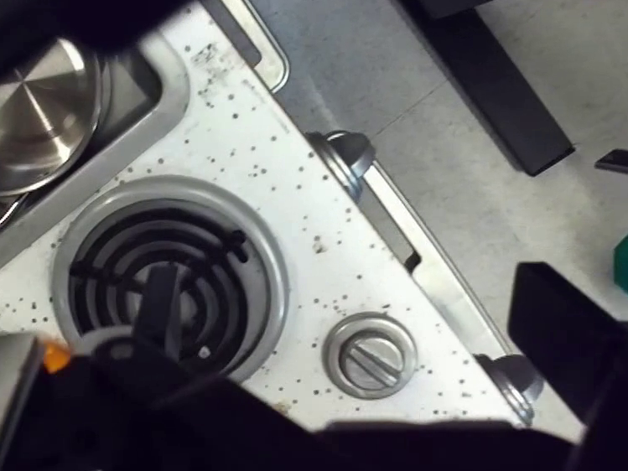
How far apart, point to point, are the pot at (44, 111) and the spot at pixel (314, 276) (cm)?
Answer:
About 17.5 cm.
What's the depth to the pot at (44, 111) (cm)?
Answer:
Somewhere near 32.2 cm.
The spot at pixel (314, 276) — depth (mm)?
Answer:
About 345 mm.
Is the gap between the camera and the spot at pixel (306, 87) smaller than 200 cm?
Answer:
Yes
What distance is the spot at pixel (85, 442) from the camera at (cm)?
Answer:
Somewhere near 11.1 cm.
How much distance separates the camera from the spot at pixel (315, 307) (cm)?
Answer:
34.9 cm or so.
